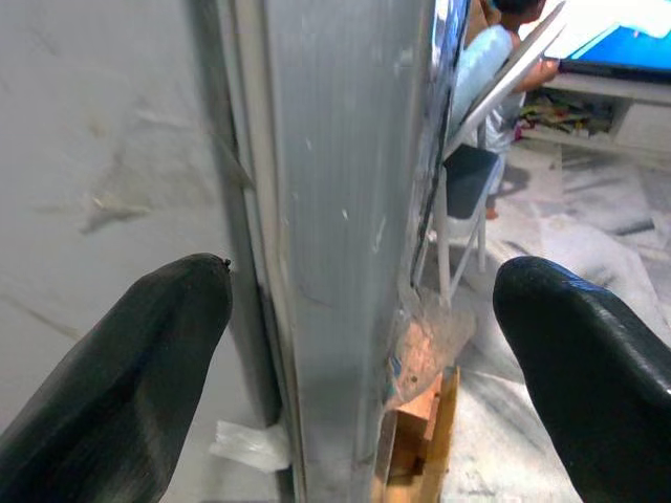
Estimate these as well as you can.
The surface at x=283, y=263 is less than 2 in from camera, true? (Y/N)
N
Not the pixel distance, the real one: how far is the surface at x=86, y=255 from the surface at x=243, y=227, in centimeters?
About 4.3 cm.
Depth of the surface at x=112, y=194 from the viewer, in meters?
The surface at x=112, y=194 sits about 0.096 m away.
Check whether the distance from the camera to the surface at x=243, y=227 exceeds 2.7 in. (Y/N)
Y
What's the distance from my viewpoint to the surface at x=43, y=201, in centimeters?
Maybe 9.9 cm.
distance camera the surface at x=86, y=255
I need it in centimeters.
Depth: 10.8 cm.
